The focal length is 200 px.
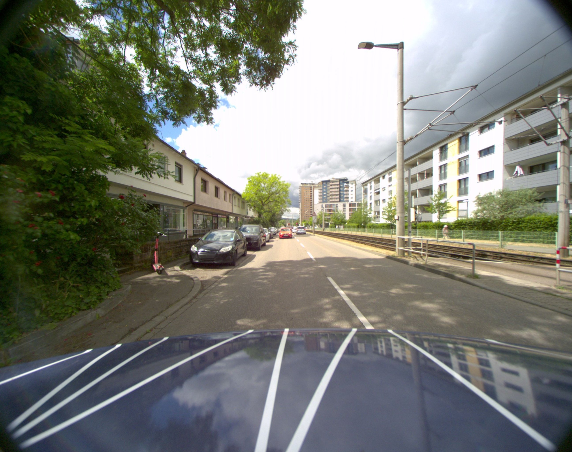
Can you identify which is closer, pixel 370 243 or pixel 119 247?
pixel 119 247

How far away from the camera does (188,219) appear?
57.6 ft

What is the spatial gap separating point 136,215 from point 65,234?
1.14 m

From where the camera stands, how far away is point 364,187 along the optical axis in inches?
2310

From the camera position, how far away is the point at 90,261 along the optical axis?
3.48 meters

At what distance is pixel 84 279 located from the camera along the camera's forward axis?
3.67m

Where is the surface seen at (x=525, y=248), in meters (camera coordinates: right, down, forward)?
(15.32, 1.31, 12.88)

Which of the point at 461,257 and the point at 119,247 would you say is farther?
the point at 461,257

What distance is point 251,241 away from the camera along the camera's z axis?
42.8 feet

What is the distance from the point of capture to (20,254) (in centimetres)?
216

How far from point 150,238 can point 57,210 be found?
167 centimetres

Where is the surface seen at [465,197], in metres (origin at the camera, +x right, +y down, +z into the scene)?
(22.32, -3.81, 25.12)

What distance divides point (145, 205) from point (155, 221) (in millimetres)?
10256

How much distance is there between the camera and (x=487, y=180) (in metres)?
22.6

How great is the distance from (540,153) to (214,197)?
1199 inches

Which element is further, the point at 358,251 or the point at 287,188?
the point at 287,188

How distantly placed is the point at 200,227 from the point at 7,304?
17478 mm

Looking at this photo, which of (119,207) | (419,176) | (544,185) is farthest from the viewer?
(419,176)

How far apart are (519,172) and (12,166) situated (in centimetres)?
3135

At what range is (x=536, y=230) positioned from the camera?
580 inches

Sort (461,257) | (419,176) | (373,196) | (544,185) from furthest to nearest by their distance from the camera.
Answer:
(373,196) > (419,176) > (544,185) > (461,257)

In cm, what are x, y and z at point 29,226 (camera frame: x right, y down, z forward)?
(-327, -2, 254)

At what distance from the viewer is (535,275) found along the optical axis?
20.2 feet
